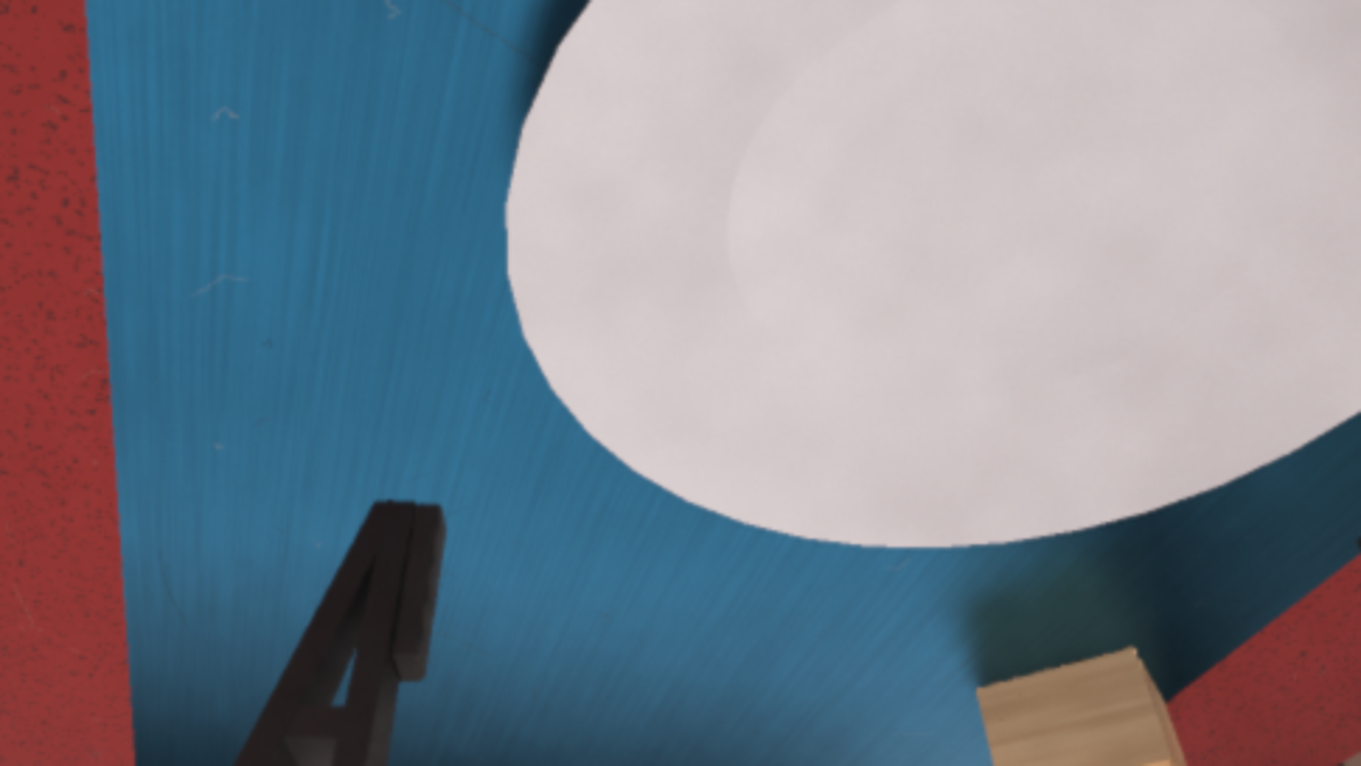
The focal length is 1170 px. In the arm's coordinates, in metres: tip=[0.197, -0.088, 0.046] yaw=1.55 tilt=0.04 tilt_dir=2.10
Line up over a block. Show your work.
Block: pixel (1087, 747)
Where the gripper would land: (793, 6)
Gap right in the picture ~ 0.100 m
Gap up in the picture ~ -0.218 m
Picture right, in the arm's axes = (cos(yaw), sin(yaw)) = (cos(1.55), sin(1.55)) = (0.021, 1.000)
Picture up, in the arm's axes = (-sin(yaw), cos(yaw)) = (-1.000, 0.021)
Move = gap right * picture right + gap up * picture up = 0.100 * (0.021, 1.000) + (-0.218) * (-1.000, 0.021) = (0.220, 0.095) m
Goal = tip + move = (0.197, -0.088) + (0.220, 0.095) = (0.417, 0.007) m
Distance to move = sqrt(0.220**2 + 0.095**2) = 0.240 m
Lined up before the move (within 0.02 m)? 0.240 >= 0.02, so no
